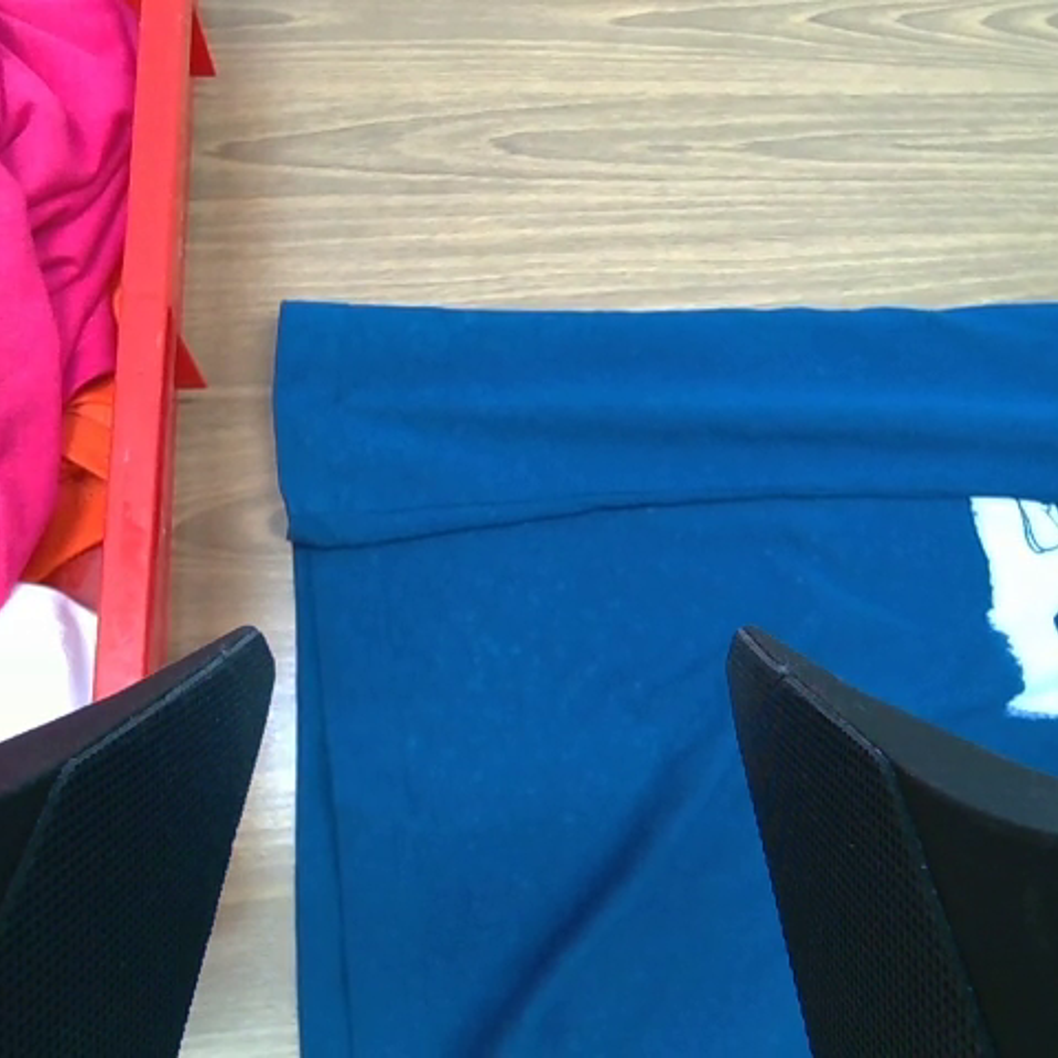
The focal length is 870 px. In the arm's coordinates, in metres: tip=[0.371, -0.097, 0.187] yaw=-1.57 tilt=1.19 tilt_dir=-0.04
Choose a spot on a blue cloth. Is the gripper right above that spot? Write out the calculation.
Blue cloth: at (547, 505)
Going straight down, the gripper lands at: (463, 736)
Offset right in the picture ≈ 0.030 m
Offset up in the picture ≈ 0.086 m
Picture right, in the arm's axes = (cos(yaw), sin(yaw)) = (cos(-1.57), sin(-1.57)) = (0.001, -1.000)
Picture up, in the arm's axes = (-sin(yaw), cos(yaw)) = (1.000, 0.001)
Move = offset right × picture right + offset up × picture up = 0.030 × (0.001, -1.000) + 0.086 × (1.000, 0.001) = (0.086, -0.030) m
Goal = tip + move = (0.371, -0.097) + (0.086, -0.030) = (0.457, -0.127) m
Length of the move = √(0.086² + (-0.030)²) = 0.091 m
Lined up (within 0.02 m)? 0.091 ≥ 0.02, so no
